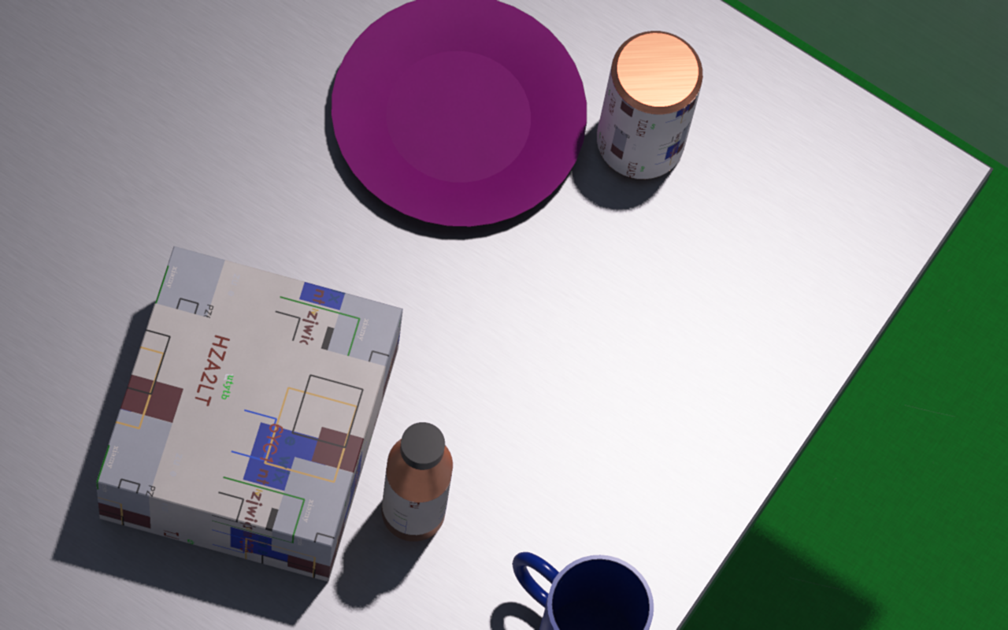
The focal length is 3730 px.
From the viewpoint of this photo, the bottle at (416, 483) is 2.54 m away.
From the can at (649, 104) to the box at (249, 413) it is 0.36 m.
Going straight from the mug at (588, 593) to the bottle at (416, 483) covers 0.16 m.
Judging by eye, the box at (249, 413) is 2.58 m from the camera.
